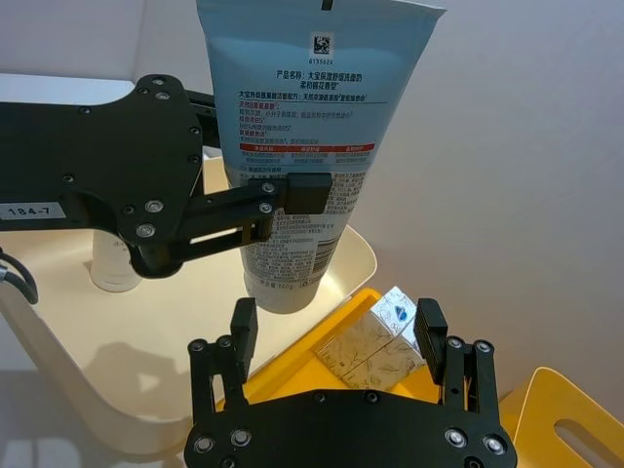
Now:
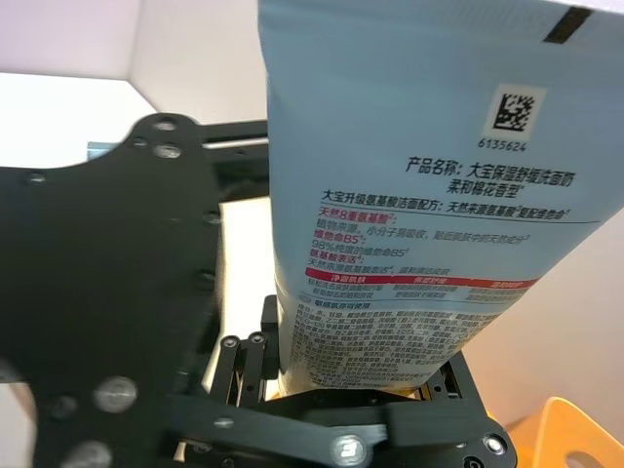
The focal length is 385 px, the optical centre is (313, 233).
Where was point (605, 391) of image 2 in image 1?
[587, 360]
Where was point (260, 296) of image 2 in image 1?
hidden
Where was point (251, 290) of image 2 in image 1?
hidden
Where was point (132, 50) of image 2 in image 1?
[137, 52]
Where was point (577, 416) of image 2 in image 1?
[562, 385]
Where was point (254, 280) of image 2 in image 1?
hidden
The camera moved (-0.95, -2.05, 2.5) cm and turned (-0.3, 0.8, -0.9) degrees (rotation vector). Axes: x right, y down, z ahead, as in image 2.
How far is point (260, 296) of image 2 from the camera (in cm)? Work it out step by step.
Same point in image 1: hidden, so can't triangulate
Estimated depth: about 45.4 cm
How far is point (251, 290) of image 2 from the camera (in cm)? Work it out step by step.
Same point in image 1: hidden, so can't triangulate
Estimated depth: about 45.5 cm
